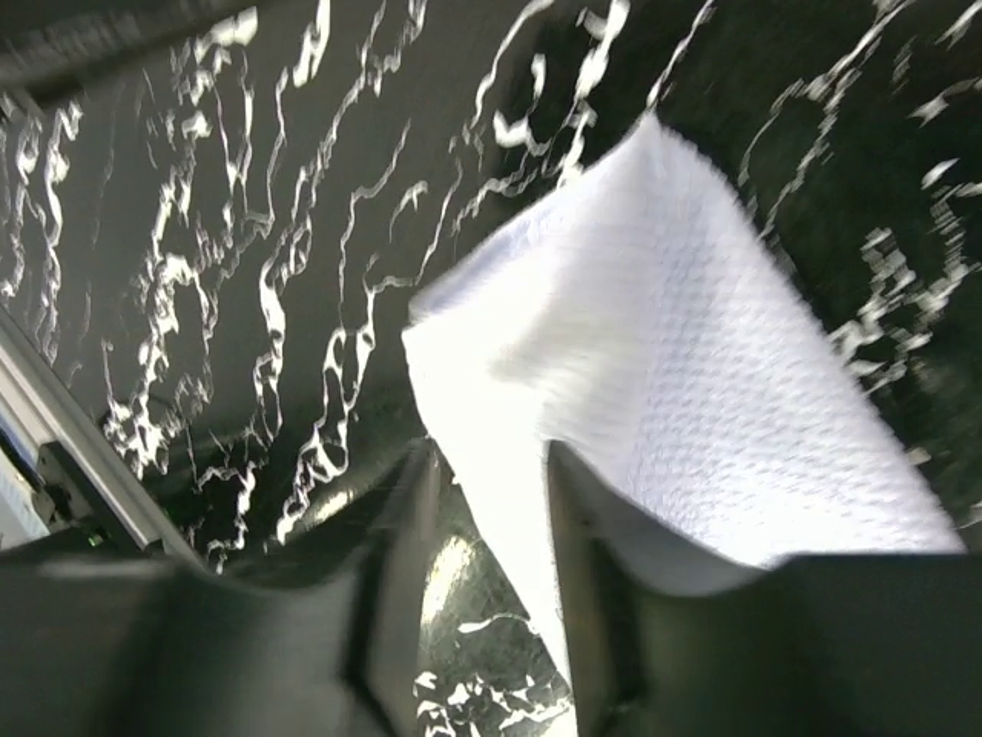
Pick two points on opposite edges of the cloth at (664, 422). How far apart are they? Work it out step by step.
True size ≈ 14.3 cm
Edges: (485, 540), (817, 323)
Apparent size = √((817 - 485)² + (540 - 323)²) = 397 px
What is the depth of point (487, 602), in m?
0.25
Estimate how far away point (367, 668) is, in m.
0.08
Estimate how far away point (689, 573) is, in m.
0.07
